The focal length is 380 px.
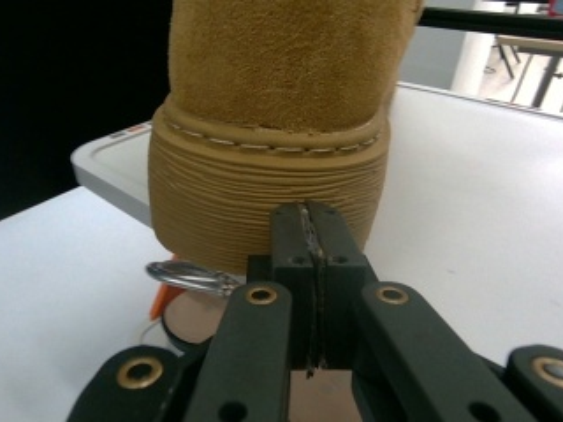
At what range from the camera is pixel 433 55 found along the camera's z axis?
1.457 m

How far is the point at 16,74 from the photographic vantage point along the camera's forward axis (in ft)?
2.938

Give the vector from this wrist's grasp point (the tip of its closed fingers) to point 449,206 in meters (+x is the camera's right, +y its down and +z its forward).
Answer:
(0.069, -0.008, 0.057)

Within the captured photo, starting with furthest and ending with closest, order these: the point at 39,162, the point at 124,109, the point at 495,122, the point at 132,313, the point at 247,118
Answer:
the point at 124,109
the point at 39,162
the point at 132,313
the point at 495,122
the point at 247,118

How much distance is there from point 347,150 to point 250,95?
0.030 metres

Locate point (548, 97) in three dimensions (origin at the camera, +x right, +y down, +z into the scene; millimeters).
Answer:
(980, -418, 1431)

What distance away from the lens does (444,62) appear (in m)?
1.450

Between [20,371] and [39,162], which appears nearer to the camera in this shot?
[20,371]

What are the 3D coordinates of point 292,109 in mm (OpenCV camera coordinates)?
(3, -26, 98)

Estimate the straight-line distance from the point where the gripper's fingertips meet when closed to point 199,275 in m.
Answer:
0.137

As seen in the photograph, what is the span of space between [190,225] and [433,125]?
0.200 meters

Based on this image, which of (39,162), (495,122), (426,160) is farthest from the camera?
(39,162)

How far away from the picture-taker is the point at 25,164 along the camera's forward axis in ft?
3.202

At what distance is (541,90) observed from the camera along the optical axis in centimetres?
134.0

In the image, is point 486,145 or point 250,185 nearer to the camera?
point 250,185

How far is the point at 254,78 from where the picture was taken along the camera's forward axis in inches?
3.72

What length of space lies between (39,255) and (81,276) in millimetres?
64

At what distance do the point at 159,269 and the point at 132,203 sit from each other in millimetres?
86

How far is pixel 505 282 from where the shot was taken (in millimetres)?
130

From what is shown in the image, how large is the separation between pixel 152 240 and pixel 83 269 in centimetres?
7.4

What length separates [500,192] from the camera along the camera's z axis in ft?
0.592

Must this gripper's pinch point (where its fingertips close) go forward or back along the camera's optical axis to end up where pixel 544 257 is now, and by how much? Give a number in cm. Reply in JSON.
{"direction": "forward", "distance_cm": 2.8}

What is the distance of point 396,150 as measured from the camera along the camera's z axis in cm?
22.1

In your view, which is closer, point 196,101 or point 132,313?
point 196,101

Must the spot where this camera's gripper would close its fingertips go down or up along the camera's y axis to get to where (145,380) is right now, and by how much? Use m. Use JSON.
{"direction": "down", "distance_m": 0.018}

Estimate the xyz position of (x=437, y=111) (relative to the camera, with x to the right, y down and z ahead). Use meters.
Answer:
(0.112, -0.072, 0.279)

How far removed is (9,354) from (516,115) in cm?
41.8
